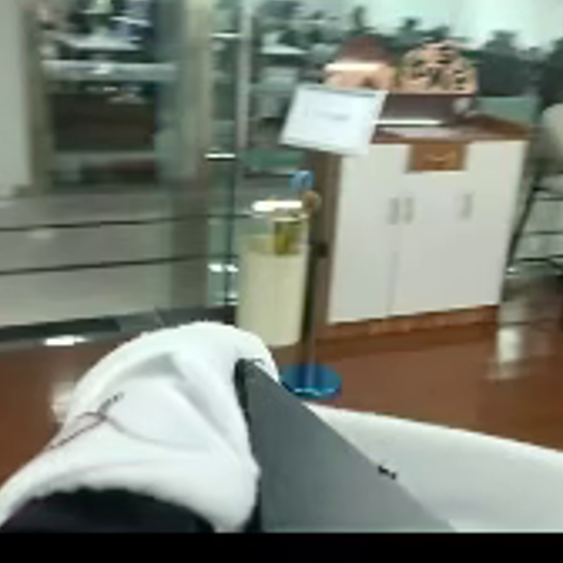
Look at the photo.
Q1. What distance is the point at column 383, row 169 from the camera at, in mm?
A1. around 2366 millimeters

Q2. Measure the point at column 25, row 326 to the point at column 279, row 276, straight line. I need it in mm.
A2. around 801 millimeters

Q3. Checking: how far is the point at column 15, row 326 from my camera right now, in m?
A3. around 2.372 meters

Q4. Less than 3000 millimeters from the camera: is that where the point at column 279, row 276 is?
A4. yes

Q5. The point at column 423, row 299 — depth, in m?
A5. around 2.593 meters

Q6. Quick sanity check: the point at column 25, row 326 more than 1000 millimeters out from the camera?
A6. yes

